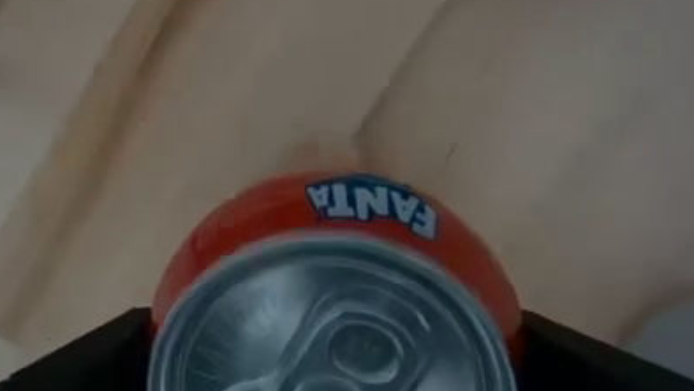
the orange Fanta aluminium can @ (333, 379) distance from lens - 3.4 inches
further back: pixel (471, 289) or pixel (131, 4) - Pixel (131, 4)
pixel (25, 194) distance from viewpoint - 8.0 inches
3D distance between the orange Fanta aluminium can @ (333, 379) and pixel (691, 381) - 1.9 inches
camera-to-pixel (691, 381) distance - 3.1 inches
pixel (557, 157) distance to camera - 8.0 inches
depth of pixel (626, 293) - 8.0 inches
